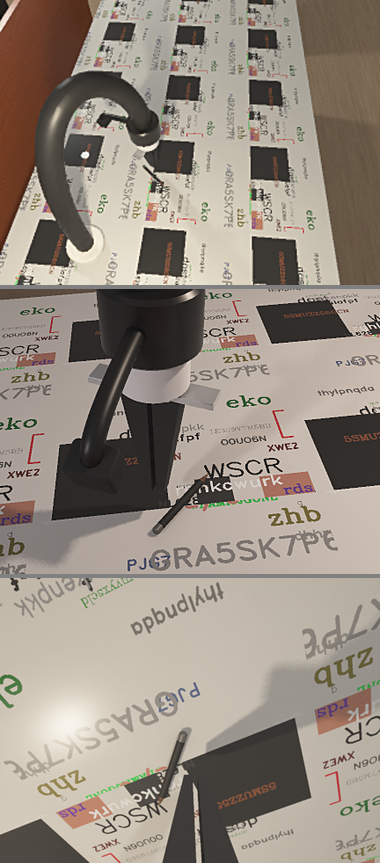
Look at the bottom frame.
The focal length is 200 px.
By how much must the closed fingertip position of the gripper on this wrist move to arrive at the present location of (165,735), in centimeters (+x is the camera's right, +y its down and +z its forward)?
(-2.6, -3.6, 1.2)

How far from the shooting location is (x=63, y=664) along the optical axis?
0.476ft

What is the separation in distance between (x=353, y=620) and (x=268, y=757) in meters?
0.128

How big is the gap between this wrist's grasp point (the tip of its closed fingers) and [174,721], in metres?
0.052

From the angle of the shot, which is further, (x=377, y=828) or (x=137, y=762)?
(x=377, y=828)

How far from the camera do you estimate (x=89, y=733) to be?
0.169 meters

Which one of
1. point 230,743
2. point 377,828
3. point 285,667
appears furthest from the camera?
point 377,828

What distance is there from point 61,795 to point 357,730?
29.4cm

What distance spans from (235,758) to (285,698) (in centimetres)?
7.0

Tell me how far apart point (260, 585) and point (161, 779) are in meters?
0.179

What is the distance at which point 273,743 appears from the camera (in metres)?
0.187

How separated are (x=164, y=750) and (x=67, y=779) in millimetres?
98

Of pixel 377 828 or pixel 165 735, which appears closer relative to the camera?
pixel 165 735

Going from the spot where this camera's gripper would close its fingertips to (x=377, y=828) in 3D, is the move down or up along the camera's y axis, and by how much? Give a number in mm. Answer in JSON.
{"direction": "down", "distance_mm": 89}

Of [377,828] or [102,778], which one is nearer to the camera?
[102,778]

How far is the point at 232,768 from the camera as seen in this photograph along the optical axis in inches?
7.71

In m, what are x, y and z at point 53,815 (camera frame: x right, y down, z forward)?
(-0.141, 0.099, 0.204)

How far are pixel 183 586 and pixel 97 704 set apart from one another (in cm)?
10.7

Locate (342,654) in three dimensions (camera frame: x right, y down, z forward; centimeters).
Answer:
(12.1, -5.3, 15.7)

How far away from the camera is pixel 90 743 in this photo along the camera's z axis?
17.3 centimetres

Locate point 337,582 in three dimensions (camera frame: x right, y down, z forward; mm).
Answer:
(102, -95, 136)

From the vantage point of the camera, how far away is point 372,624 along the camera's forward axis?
149 mm

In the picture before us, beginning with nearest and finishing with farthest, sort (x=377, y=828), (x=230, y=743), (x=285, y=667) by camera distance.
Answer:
(x=285, y=667)
(x=230, y=743)
(x=377, y=828)

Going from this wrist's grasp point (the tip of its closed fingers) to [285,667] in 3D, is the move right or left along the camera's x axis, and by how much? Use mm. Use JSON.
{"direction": "right", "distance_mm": 72}

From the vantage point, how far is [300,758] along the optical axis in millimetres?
197

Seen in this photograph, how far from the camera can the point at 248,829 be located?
0.771 feet

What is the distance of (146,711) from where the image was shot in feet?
0.541
